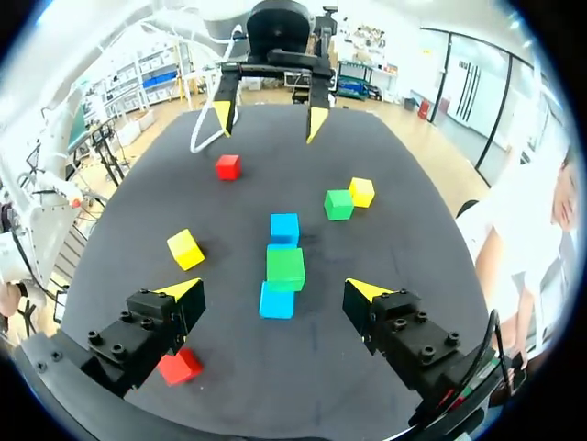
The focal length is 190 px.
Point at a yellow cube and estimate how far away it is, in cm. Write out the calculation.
Pixel: (362, 192)
Opposite edges: (361, 178), (361, 207)
Apparent span = 207 - 178 = 29 px
Real span ≈ 4.2 cm
Depth = focal length · real span / apparent span = 190 · 4.2 / 29 = 27.5 cm
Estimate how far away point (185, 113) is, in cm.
54.1
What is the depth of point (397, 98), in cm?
338.7
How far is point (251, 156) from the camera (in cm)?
35.3
